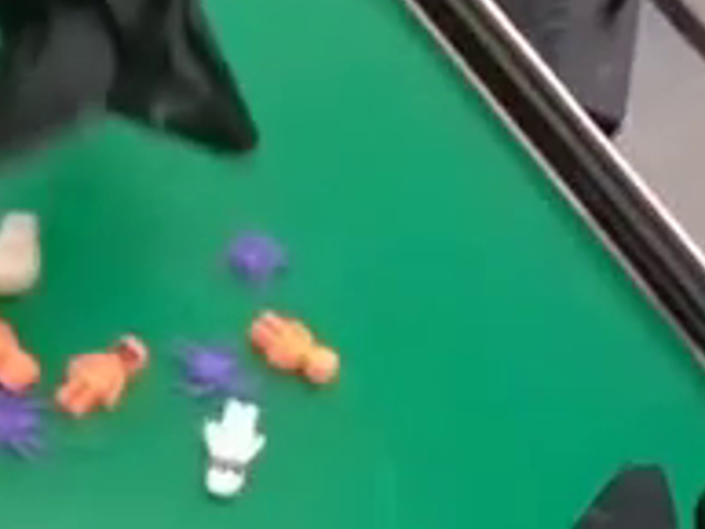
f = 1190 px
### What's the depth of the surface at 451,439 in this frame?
484 millimeters

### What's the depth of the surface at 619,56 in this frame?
1075 millimeters

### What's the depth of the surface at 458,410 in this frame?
493 millimeters

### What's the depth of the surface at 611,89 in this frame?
1050 millimeters

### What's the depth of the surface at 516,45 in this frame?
613 millimeters

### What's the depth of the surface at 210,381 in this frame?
469 millimeters

